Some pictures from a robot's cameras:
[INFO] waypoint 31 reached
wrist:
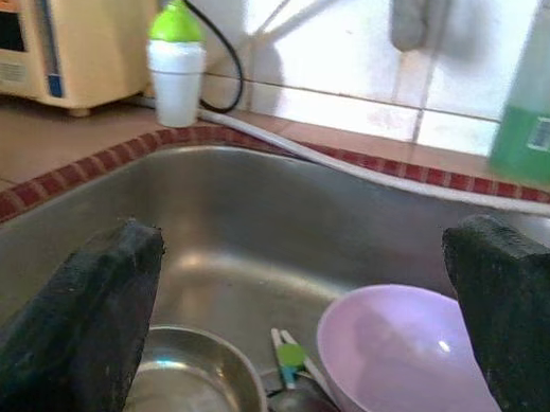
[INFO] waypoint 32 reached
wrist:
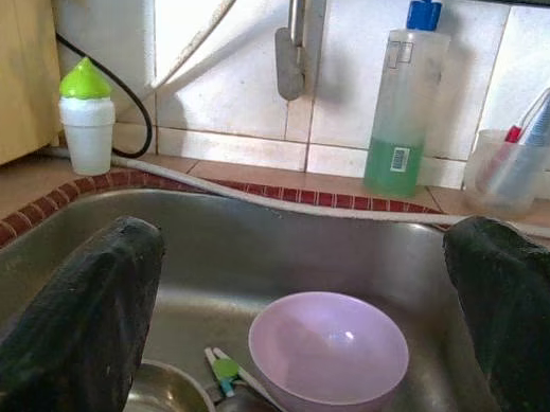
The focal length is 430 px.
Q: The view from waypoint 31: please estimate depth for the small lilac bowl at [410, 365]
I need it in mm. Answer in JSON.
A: {"estimate_mm": 333}
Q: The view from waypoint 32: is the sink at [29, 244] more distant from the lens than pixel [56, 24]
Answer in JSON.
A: {"estimate": false}
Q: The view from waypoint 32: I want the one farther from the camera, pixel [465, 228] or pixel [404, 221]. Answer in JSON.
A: {"estimate": "pixel [404, 221]"}
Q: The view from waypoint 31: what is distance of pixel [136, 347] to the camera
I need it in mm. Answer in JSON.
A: {"estimate_mm": 83}
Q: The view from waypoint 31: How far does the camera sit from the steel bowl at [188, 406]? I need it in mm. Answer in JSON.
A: {"estimate_mm": 313}
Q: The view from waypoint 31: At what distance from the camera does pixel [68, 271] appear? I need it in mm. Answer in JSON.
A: {"estimate_mm": 70}
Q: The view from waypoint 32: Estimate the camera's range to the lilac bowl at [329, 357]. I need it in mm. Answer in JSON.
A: {"estimate_mm": 403}
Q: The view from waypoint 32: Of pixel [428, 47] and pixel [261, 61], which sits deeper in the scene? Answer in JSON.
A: {"estimate": "pixel [261, 61]"}
